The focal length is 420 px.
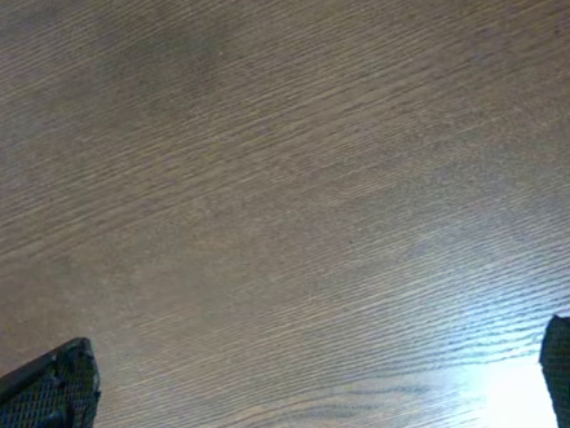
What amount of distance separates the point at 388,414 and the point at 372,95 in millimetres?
206

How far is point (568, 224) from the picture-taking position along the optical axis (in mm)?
251

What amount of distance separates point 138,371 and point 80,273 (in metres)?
0.077

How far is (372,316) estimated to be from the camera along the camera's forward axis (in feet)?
0.881

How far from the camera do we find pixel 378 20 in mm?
249

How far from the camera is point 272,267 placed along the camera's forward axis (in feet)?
0.890

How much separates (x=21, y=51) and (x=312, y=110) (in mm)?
191

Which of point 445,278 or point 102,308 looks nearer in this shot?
point 445,278

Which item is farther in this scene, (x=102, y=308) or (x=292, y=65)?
(x=102, y=308)

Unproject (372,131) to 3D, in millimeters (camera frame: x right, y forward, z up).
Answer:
(54, 256, 51)

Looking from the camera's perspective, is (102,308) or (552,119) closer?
(552,119)

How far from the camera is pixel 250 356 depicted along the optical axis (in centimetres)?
27.9

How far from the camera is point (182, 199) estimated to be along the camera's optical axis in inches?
10.70

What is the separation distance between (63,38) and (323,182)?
189 millimetres

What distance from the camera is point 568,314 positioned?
10.12 inches

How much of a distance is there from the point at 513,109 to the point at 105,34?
257mm

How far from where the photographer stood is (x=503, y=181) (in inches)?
9.94

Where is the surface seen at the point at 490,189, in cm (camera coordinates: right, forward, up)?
(12.7, 25.4, 1.5)

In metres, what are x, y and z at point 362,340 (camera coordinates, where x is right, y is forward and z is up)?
(0.050, 0.271, -0.082)

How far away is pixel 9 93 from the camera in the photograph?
10.83 inches

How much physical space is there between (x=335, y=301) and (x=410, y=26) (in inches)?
6.94
